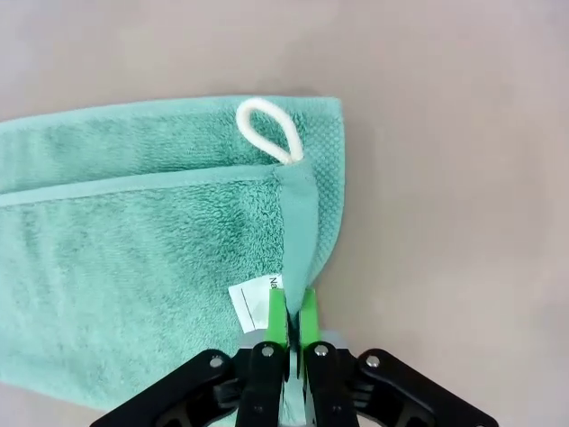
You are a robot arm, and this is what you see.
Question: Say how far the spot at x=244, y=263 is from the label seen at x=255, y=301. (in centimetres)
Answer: 1.8 centimetres

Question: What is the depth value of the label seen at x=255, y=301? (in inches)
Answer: 5.7 inches

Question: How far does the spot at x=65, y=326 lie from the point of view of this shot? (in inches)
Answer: 6.1 inches

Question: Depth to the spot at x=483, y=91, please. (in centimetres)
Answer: 14.6 centimetres

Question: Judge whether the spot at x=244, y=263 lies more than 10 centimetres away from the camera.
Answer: Yep

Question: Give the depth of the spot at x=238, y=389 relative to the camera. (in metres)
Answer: 0.091 metres

